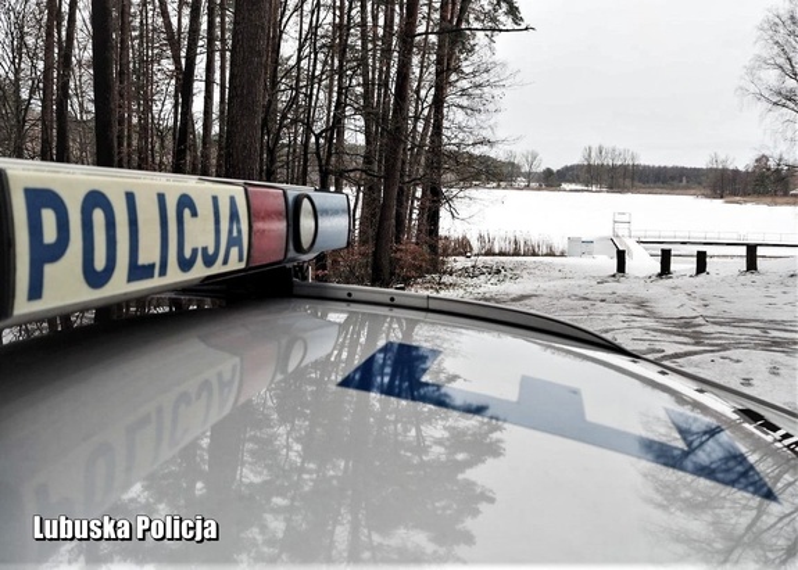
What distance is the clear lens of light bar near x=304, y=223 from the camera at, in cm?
149 centimeters
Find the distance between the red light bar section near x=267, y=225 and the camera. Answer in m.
1.36 meters
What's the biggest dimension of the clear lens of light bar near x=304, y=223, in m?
0.11 meters
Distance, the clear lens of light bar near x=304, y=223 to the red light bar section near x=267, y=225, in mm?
144 millimeters
